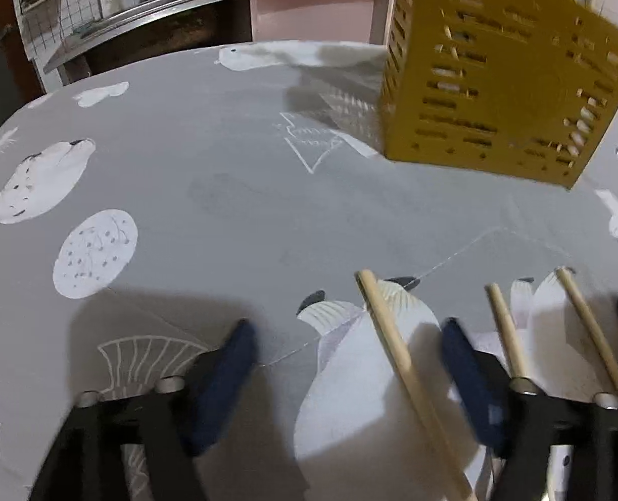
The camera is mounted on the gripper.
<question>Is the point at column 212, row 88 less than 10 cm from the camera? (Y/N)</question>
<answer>N</answer>
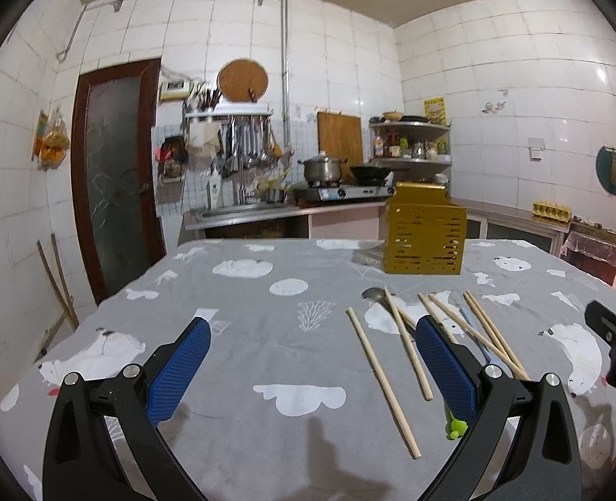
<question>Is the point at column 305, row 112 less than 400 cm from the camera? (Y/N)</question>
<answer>Y</answer>
